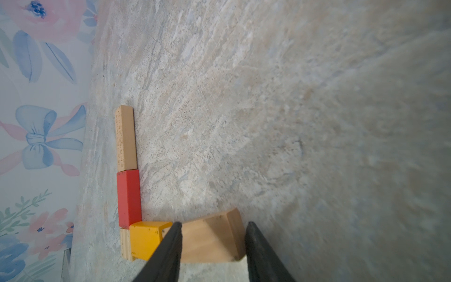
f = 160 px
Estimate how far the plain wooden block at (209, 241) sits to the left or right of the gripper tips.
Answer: Centering the tool tip on the plain wooden block at (209, 241) calls for a sideways translation of 0.4 cm to the left.
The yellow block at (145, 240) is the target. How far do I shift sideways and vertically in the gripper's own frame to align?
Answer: To center the yellow block at (145, 240) on the tool axis, the gripper moves 6.7 cm to the left and 5.6 cm down.
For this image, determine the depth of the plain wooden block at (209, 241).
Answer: In camera coordinates, the plain wooden block at (209, 241) has a depth of 9.9 cm.
